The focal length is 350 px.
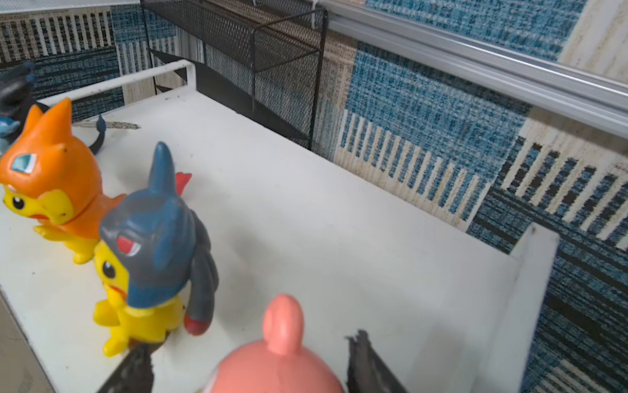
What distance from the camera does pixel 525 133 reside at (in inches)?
15.78

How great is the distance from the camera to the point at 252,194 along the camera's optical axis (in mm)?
216

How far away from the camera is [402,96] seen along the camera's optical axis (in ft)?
1.551

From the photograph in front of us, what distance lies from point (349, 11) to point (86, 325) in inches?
15.92

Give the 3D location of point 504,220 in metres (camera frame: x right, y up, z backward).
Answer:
(0.214, -0.023, -0.455)

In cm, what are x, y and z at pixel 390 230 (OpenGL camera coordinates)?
(4.2, -1.7, -21.5)

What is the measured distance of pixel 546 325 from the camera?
18.49 inches

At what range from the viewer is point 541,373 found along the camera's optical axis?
0.495 metres

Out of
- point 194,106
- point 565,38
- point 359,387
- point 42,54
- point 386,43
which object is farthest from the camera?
point 42,54

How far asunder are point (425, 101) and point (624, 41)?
0.173m

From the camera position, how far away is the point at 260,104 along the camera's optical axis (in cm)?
66.6

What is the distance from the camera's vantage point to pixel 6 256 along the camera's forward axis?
0.490 ft

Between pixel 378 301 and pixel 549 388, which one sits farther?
pixel 549 388

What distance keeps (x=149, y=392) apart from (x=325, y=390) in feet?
0.165

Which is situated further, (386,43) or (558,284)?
(558,284)

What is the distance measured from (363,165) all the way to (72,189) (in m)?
0.463

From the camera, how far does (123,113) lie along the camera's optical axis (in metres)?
0.262

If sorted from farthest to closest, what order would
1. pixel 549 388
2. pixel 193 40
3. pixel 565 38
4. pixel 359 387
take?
pixel 193 40 > pixel 549 388 > pixel 565 38 > pixel 359 387

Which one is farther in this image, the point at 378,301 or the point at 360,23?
the point at 360,23

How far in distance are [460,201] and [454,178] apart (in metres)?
0.028

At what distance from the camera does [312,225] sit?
206mm

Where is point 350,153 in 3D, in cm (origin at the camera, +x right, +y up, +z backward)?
(5.2, 6.6, -56.5)
